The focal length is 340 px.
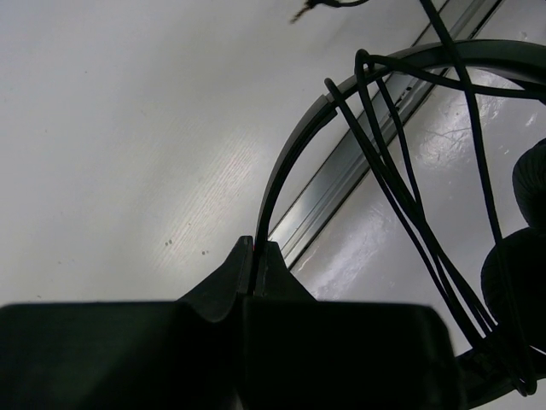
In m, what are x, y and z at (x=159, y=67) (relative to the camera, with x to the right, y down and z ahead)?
(-0.118, -0.146, 0.345)

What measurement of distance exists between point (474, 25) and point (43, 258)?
0.52 m

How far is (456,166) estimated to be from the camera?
33.7cm

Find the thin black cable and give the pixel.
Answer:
(401, 188)

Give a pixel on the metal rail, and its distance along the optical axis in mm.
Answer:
(358,162), 350 mm

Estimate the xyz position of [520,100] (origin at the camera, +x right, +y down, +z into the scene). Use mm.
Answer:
(242, -105, 324)

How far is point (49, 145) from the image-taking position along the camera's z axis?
1.190 ft

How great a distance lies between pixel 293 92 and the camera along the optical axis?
0.34m

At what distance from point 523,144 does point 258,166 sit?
0.874ft

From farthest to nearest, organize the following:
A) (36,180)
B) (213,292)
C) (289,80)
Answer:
(36,180) > (289,80) > (213,292)

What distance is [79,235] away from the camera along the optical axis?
14.80 inches

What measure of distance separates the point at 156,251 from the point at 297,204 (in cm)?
16.6

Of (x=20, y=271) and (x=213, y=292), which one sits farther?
(x=20, y=271)

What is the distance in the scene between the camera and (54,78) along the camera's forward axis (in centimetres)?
35.2

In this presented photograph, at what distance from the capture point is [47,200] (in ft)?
1.22

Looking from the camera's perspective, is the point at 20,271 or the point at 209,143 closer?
the point at 209,143

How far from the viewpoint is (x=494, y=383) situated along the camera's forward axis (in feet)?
0.52

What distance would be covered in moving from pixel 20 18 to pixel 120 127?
149 millimetres

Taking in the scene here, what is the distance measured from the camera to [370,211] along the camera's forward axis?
1.145 feet
